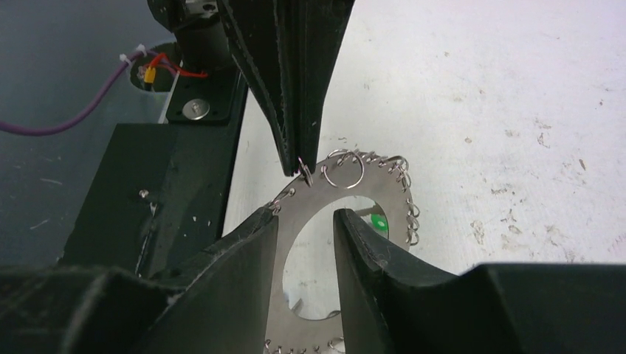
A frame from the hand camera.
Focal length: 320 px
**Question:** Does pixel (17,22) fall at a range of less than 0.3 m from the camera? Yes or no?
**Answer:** no

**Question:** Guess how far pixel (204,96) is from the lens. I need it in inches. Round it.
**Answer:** about 14 in

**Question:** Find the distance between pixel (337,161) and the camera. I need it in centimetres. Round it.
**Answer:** about 16 cm

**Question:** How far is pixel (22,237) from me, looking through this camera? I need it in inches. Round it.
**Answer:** about 11 in

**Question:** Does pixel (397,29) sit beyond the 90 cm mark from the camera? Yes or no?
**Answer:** no

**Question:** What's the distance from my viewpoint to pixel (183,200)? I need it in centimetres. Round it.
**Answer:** about 30 cm

